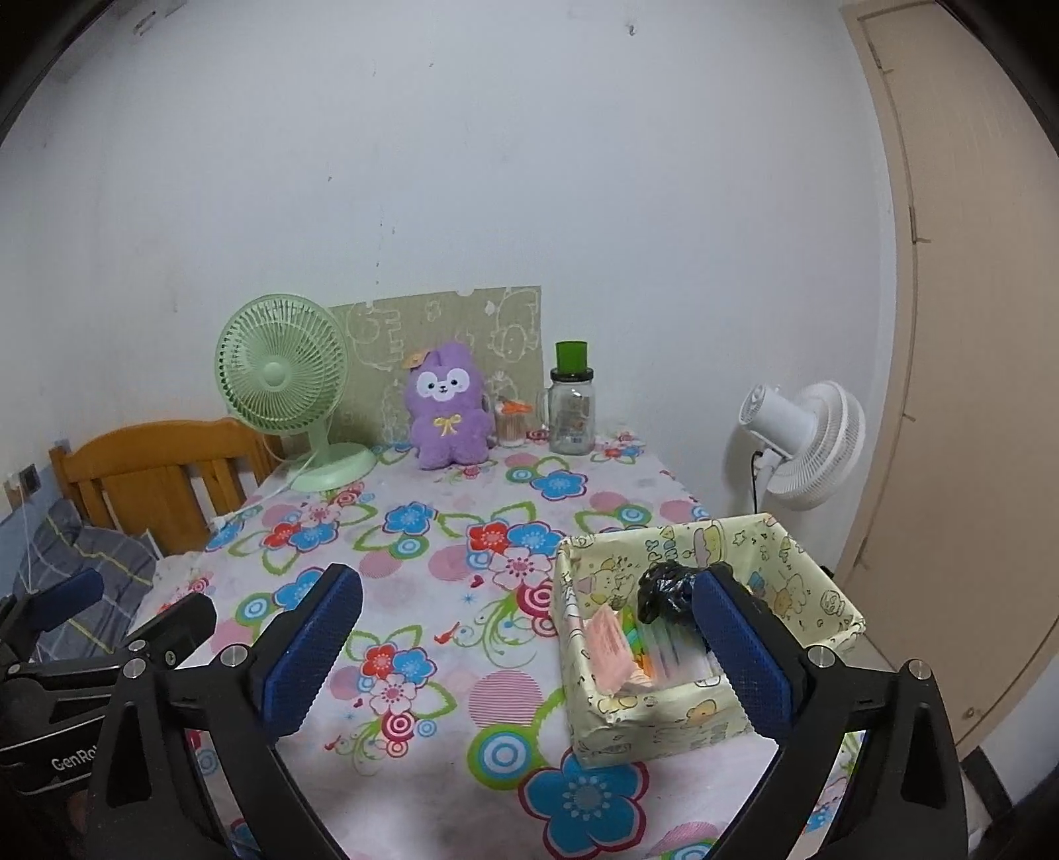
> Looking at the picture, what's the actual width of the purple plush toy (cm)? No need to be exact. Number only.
13
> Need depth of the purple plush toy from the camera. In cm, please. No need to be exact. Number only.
68
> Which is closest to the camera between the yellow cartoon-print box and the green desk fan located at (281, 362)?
yellow cartoon-print box
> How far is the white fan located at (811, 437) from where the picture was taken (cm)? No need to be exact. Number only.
69
